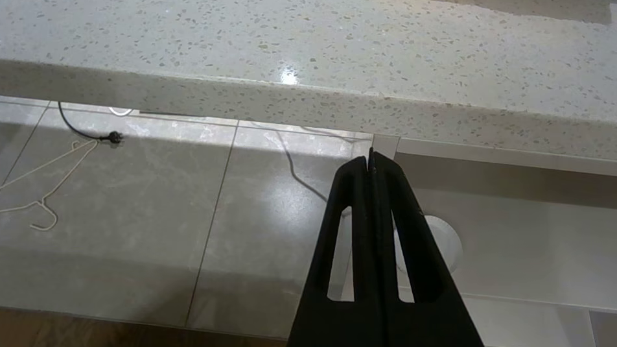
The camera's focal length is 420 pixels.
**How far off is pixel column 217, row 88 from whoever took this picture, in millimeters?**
240 millimeters, roughly.

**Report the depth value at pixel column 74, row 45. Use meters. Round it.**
Close to 0.27 meters.

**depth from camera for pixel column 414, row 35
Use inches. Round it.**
Roughly 10 inches from the viewpoint.

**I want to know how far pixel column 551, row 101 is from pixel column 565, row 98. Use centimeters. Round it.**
Best guess: 1 centimeter.

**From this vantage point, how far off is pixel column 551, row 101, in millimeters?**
Approximately 236 millimeters.

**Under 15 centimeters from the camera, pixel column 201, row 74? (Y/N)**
N

